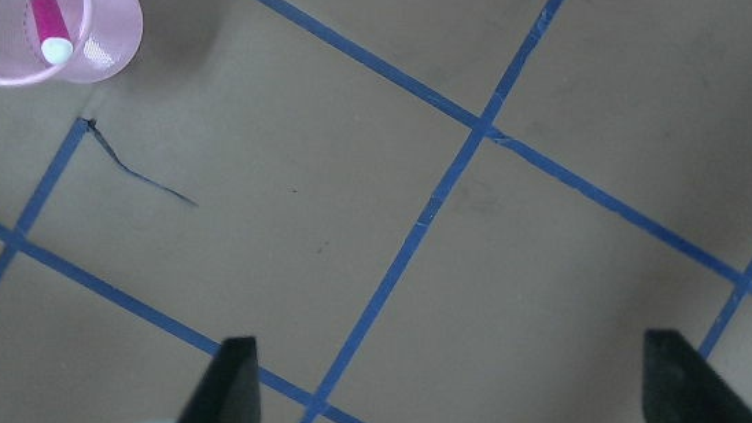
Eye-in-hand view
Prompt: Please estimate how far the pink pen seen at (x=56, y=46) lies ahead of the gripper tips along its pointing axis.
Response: Around 186 millimeters.

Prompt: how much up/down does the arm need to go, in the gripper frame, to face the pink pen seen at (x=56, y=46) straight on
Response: 76 millimeters up.

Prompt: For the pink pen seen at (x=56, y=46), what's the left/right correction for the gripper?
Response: 193 millimeters to the left.

